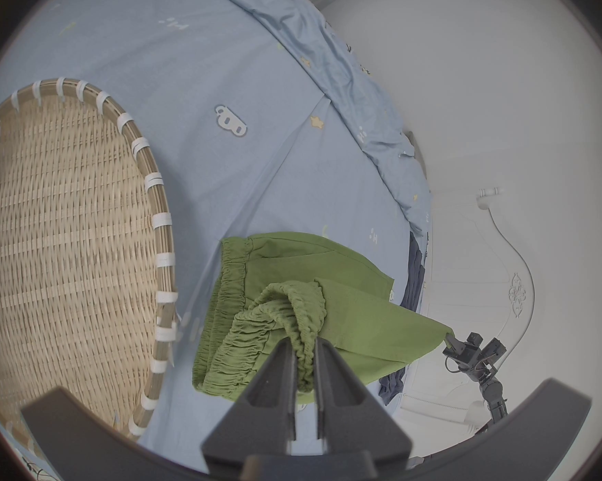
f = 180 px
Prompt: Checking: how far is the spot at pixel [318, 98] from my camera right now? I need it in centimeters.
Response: Looks like 33.8 cm.

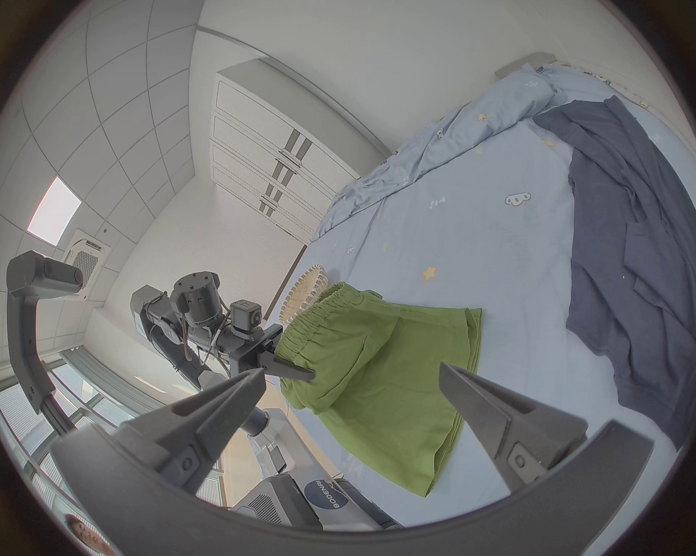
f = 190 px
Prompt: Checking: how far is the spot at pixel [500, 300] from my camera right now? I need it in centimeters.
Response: Looks like 22.7 cm.

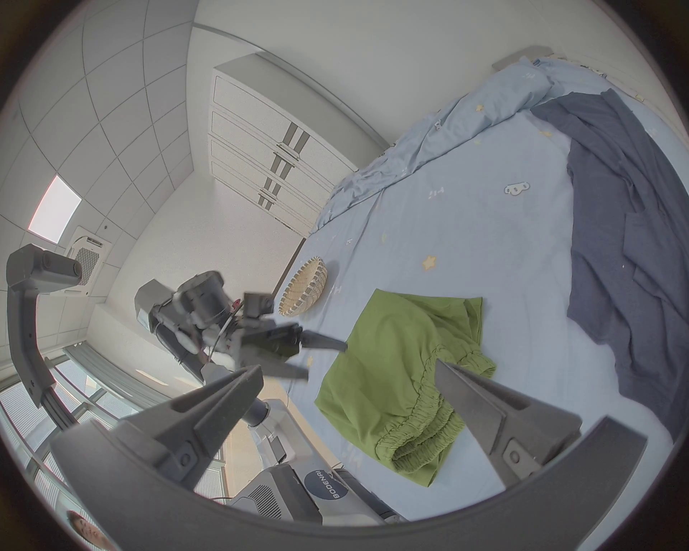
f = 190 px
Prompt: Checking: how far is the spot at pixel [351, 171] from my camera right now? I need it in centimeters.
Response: Looks like 140.9 cm.

